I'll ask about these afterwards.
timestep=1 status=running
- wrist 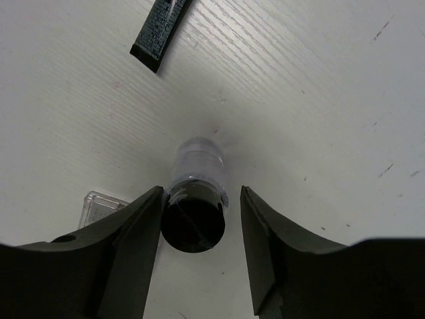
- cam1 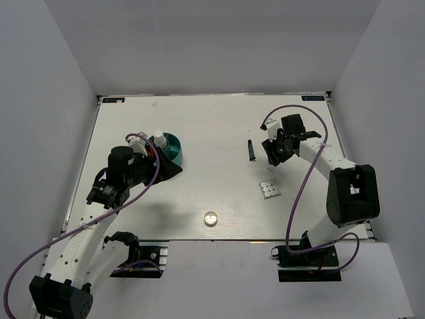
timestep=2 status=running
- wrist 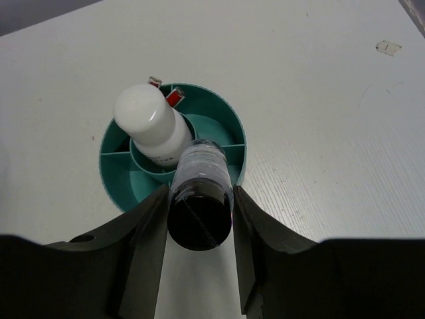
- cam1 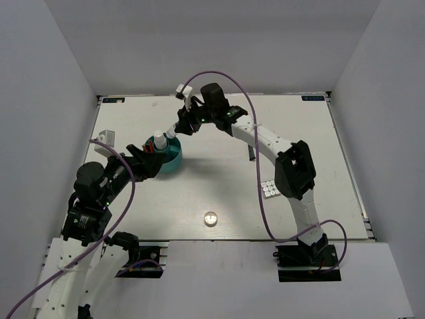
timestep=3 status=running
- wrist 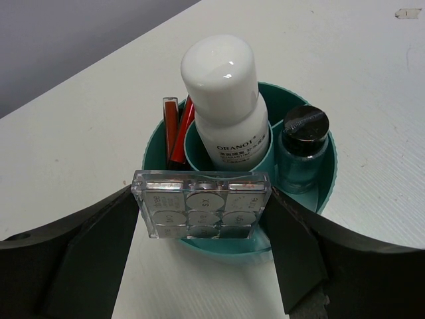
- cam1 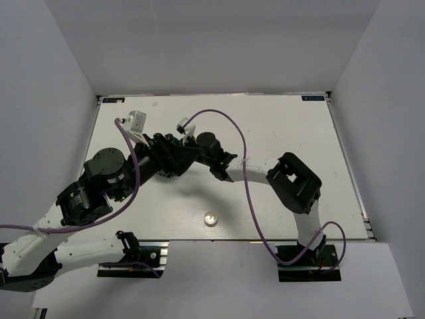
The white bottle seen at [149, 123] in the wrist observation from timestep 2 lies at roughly 16.6 centimeters from the camera.
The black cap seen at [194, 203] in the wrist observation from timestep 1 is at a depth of 11.3 centimeters.
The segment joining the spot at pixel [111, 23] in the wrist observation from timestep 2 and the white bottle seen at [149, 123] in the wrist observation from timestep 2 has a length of 36.6 centimeters.
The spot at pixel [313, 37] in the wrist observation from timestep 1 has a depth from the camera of 17.1 centimeters.
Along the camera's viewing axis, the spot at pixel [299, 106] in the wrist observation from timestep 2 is 35.3 centimeters out.
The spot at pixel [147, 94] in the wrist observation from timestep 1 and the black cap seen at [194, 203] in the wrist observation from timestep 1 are 10.3 centimeters apart.
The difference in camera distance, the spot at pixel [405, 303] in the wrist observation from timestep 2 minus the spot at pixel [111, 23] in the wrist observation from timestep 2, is -40.6 centimeters.
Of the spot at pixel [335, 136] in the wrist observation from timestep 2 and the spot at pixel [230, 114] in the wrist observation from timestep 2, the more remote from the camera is the spot at pixel [335, 136] in the wrist observation from timestep 2.
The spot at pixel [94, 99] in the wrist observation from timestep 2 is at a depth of 39.6 centimeters.
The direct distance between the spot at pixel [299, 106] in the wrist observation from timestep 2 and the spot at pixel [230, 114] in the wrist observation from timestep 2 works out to 12.9 centimeters.
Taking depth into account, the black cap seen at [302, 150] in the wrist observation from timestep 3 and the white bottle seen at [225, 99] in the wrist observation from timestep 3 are 7.9 centimeters apart.
